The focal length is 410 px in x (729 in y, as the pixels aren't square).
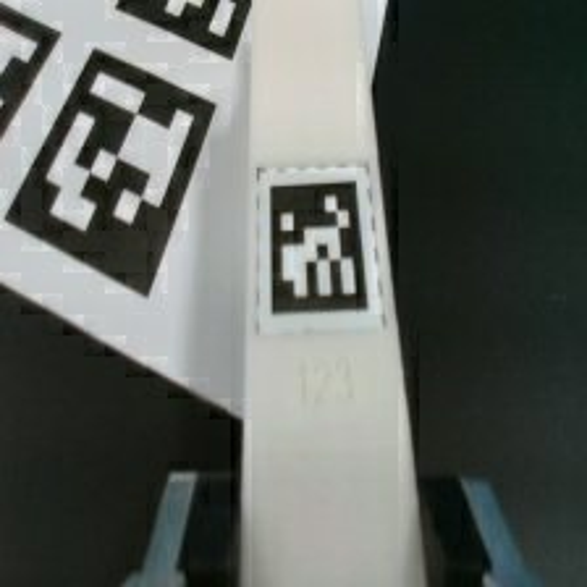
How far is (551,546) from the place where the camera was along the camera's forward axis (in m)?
0.101

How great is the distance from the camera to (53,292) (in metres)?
0.115

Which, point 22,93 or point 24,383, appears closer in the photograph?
point 24,383

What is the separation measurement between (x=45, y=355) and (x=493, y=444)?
0.118 metres

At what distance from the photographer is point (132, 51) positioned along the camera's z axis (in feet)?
0.488

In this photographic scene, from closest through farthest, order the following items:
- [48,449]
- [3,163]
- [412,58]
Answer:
[48,449]
[3,163]
[412,58]

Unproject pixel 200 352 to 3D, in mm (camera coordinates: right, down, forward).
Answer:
(-26, 10, 112)

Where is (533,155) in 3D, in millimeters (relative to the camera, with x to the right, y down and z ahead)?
(82, -26, 144)

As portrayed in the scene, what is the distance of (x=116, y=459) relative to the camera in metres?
0.102

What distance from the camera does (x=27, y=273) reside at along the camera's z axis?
117mm

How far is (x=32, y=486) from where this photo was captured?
3.89 inches

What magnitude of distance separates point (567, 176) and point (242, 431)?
0.393ft

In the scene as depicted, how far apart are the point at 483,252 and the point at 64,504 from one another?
122 millimetres

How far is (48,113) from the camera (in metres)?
0.137

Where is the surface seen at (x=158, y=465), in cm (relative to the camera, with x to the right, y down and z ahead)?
(-3.4, 2.4, 10.2)

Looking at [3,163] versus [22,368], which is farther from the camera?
[3,163]

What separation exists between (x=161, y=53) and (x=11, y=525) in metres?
0.096

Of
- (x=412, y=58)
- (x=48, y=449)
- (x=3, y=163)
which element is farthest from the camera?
(x=412, y=58)

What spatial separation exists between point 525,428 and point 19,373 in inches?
5.23

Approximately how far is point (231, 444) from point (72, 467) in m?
0.038

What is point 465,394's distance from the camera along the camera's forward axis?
0.113 m

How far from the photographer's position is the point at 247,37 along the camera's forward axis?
155 mm

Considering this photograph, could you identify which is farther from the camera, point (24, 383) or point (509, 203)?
point (509, 203)
